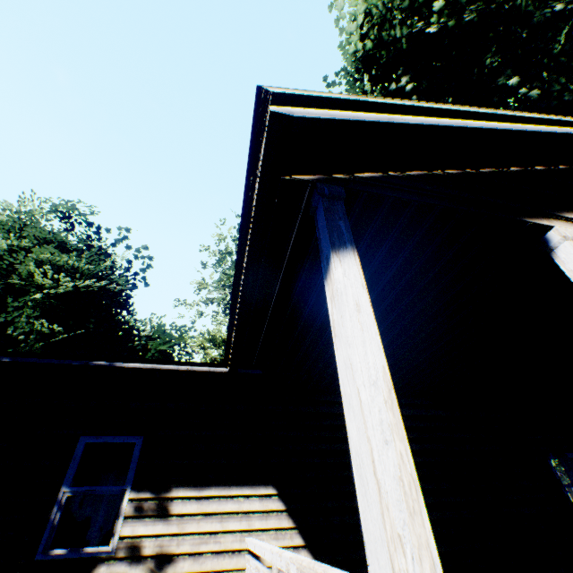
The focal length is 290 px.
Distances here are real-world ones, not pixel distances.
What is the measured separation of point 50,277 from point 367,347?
33301mm

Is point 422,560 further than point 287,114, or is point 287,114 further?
point 287,114

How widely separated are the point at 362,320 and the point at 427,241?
1828 millimetres

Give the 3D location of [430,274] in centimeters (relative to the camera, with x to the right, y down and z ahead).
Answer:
(170, -14, 339)

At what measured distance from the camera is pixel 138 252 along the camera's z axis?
38.1m

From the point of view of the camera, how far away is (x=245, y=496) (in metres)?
5.04

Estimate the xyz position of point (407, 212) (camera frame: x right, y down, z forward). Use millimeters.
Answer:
(1132, -689, 2674)

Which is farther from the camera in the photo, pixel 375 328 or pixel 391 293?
pixel 391 293

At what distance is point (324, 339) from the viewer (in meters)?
4.56

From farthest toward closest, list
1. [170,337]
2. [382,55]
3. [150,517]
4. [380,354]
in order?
[170,337] > [382,55] > [150,517] > [380,354]

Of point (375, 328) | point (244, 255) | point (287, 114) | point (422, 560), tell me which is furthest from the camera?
point (244, 255)

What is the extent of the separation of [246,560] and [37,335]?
30.5 m

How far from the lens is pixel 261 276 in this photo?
3305 millimetres

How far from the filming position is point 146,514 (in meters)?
4.61

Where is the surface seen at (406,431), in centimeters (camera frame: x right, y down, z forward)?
(268, 324, 637)

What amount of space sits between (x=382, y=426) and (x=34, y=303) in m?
34.3

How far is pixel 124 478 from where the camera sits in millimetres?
12578

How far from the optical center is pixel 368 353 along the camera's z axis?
1.49 meters

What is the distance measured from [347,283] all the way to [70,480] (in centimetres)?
580

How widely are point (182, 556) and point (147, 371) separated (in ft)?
9.38

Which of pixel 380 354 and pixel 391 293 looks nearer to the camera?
pixel 380 354

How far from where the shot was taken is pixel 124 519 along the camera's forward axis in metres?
4.52

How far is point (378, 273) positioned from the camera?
3.34m
